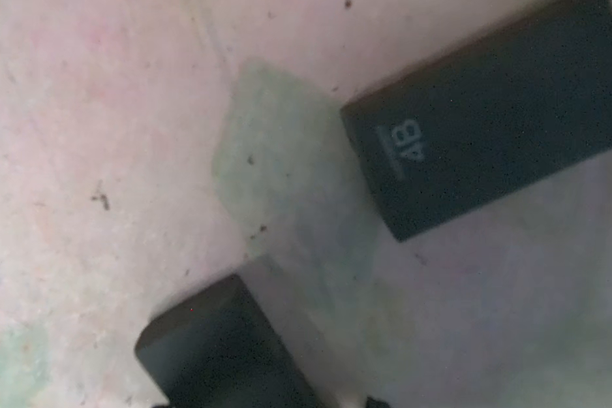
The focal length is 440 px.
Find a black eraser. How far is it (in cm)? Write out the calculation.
Pixel: (523, 103)
Edge pixels: (467, 44), (529, 183)
Size in the image = √((529 - 467)² + (183 - 44)²) = 152 px
Actual size ≈ 2.5 cm
Depth = focal length · actual size / size in the image = 440 · 2.5 / 152 = 7.2 cm
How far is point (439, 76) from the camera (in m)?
0.074
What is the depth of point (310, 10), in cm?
8.0
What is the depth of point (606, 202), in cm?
8.7
